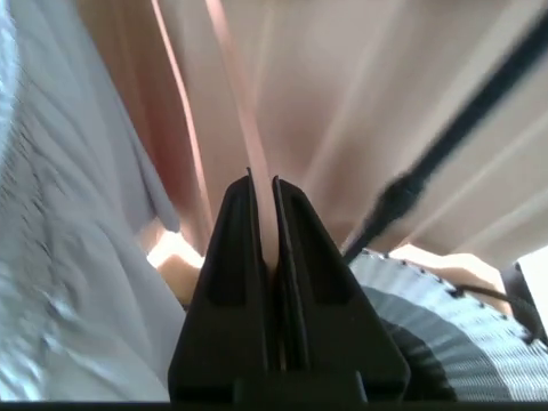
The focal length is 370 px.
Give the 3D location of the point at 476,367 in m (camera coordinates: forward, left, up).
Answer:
(0.808, -0.415, -0.334)

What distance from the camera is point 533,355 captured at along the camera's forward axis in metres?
0.694

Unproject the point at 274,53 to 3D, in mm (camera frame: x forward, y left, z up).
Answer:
(566, 0, 231)

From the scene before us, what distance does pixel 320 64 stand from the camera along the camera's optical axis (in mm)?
588

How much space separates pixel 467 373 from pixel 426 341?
0.315 feet

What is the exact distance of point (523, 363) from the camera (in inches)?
28.14

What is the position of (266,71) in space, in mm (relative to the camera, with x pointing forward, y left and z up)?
(596, 13, 215)

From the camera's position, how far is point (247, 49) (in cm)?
55.8

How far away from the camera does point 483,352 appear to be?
77.9 centimetres

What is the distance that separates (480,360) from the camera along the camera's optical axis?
31.36 inches

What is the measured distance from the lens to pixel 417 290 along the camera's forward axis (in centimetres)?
80.2

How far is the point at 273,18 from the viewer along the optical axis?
0.519m

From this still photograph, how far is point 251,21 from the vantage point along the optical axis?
517 millimetres
